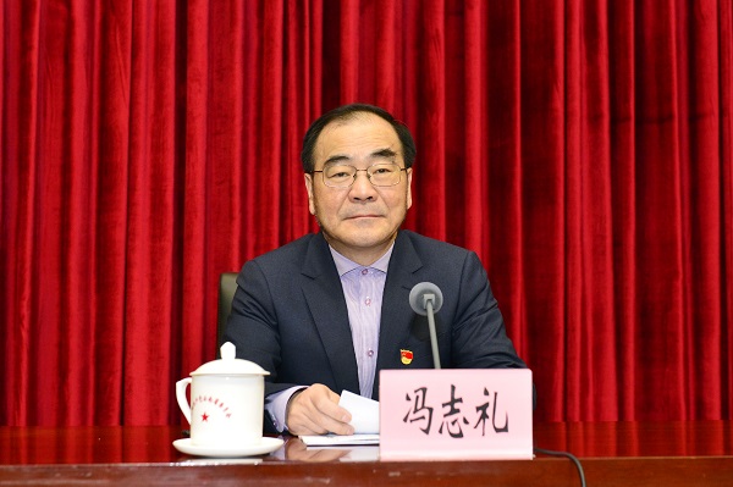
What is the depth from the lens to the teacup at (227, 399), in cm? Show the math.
Edges: (223, 342), (223, 444)
Real span parallel to the image plane ≈ 12.8 cm
Apparent span = 444 − 342 = 102 px
Focal length ≈ 1120 px
Depth = focal length × real span / apparent span = 1120 × 12.8 / 102 = 140.5 cm
